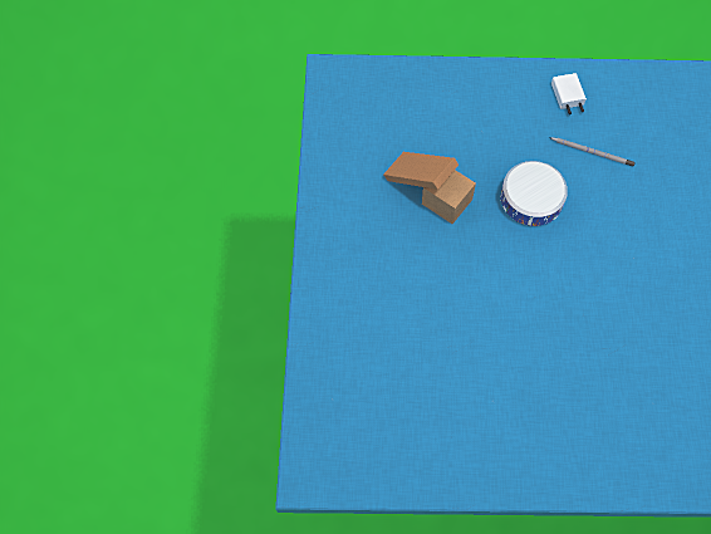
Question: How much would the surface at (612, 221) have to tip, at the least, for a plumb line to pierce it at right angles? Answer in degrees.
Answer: 0

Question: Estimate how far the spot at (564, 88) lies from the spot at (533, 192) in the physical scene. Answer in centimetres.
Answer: 19.2

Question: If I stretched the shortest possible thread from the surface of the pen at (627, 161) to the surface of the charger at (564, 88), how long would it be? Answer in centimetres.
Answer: 4.1

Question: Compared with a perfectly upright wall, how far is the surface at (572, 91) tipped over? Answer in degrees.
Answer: 90

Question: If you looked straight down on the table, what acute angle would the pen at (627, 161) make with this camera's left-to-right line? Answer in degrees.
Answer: 22

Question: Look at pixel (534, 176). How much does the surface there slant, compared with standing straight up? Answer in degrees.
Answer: 90

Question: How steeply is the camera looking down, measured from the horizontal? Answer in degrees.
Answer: 66

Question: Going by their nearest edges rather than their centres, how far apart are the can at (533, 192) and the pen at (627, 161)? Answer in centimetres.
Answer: 5.7

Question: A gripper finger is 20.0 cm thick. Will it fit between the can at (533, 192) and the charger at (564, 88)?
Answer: no

